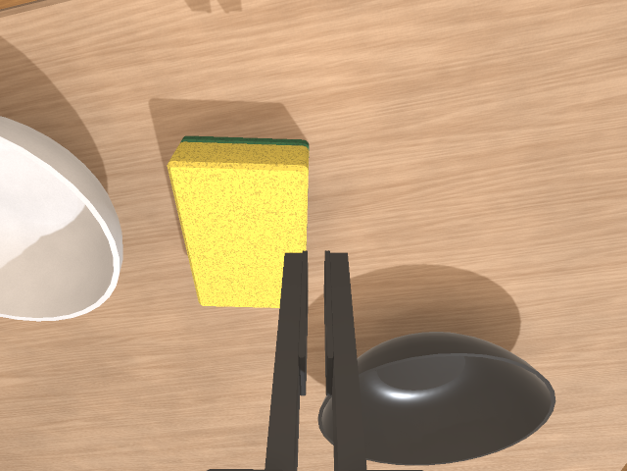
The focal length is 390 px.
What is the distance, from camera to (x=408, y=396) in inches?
14.12

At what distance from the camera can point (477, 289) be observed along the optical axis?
275mm

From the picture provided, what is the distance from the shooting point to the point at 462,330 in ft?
1.00

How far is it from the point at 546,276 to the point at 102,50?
29.1 cm

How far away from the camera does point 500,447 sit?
328 millimetres

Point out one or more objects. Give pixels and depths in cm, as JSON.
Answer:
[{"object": "sponge", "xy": [240, 214], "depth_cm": 19.8}, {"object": "bowl", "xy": [52, 230], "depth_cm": 23.8}]

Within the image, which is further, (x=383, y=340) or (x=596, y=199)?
(x=383, y=340)

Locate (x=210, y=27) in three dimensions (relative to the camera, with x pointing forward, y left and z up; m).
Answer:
(0.171, 0.045, 0.090)

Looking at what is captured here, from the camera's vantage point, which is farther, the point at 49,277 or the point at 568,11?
the point at 49,277

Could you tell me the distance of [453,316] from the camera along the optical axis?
29.4cm

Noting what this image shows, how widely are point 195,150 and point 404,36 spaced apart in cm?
10.9

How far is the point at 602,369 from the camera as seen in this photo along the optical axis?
0.34m

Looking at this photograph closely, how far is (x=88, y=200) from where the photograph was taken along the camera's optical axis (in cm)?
17.4

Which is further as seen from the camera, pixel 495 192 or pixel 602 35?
pixel 495 192

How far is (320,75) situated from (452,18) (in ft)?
0.20

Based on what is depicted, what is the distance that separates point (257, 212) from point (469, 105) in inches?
4.61

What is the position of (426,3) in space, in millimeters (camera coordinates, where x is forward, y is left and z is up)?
(164, -47, 97)

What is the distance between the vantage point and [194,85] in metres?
0.19
